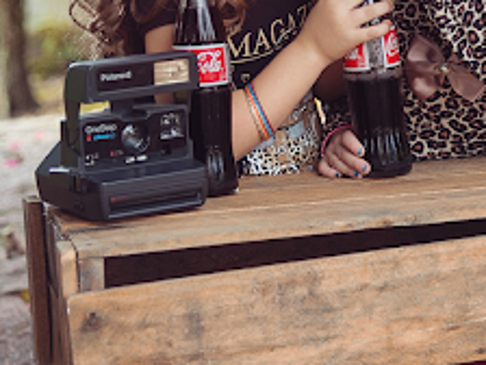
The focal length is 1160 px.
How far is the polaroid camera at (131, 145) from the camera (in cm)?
186.2
